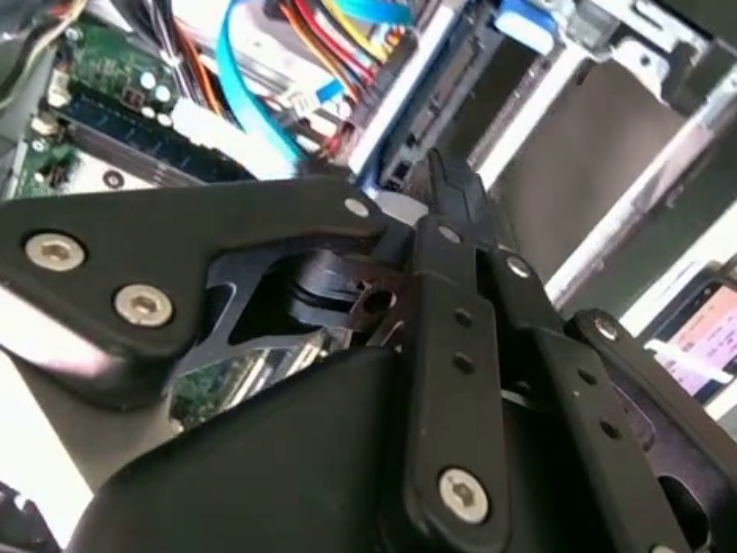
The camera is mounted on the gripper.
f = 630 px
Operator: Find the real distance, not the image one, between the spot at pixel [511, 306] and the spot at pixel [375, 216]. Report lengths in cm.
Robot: approx 3.0 cm
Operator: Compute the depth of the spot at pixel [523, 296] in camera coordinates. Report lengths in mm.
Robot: About 116 mm.
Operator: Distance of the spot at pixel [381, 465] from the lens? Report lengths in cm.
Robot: Roughly 7.2 cm from the viewpoint.
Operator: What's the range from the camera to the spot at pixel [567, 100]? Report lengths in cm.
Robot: 32.0 cm.
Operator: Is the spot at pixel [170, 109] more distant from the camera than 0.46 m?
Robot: no
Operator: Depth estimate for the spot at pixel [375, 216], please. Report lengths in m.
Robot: Approximately 0.118 m.
